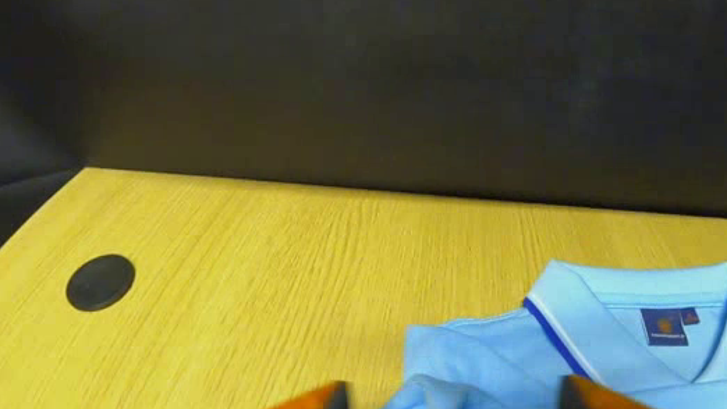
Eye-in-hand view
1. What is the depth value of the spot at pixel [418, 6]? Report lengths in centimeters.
Roughly 23.1 centimeters.
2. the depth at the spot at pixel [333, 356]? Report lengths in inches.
Roughly 7.8 inches.
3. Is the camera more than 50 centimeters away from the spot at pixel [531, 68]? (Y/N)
N.
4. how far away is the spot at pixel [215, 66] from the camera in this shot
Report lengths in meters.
Roughly 0.284 meters.
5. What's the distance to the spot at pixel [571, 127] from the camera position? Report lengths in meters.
Roughly 0.255 meters.
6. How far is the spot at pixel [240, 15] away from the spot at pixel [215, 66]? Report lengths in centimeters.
Roughly 4.5 centimeters.
